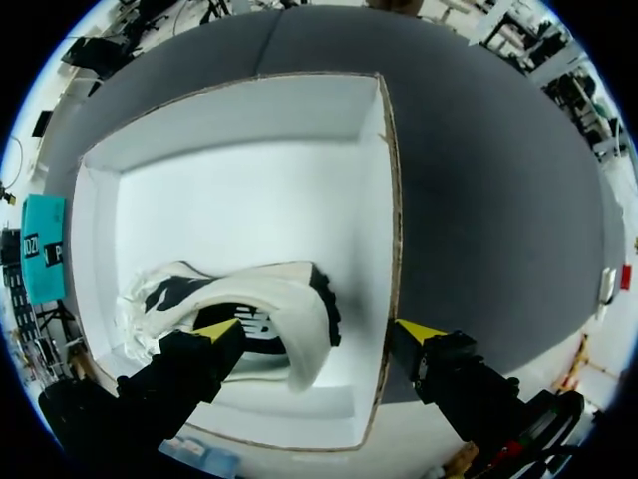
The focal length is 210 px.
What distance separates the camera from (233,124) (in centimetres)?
16.8

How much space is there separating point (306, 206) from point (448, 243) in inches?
6.46

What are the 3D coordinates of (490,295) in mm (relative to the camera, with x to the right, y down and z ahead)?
(231, 69, 209)

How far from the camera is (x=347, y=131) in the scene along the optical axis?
19.0cm

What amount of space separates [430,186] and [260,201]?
0.614 ft

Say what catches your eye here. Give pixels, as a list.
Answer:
- shoe [249,309]

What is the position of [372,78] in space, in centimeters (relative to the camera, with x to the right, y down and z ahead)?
(3.6, -11.3, 10.6)

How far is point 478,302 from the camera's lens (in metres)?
0.210

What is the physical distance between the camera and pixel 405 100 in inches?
8.13

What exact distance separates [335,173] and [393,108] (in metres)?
0.119

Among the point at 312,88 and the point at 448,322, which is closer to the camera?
the point at 312,88

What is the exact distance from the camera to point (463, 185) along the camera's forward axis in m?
0.207

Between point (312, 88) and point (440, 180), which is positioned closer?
point (312, 88)

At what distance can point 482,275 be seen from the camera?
0.209 meters

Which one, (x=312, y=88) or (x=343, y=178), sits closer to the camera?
(x=312, y=88)

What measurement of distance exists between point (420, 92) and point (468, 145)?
0.096 m

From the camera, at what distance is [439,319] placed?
0.211 meters

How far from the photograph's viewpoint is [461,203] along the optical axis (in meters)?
0.208
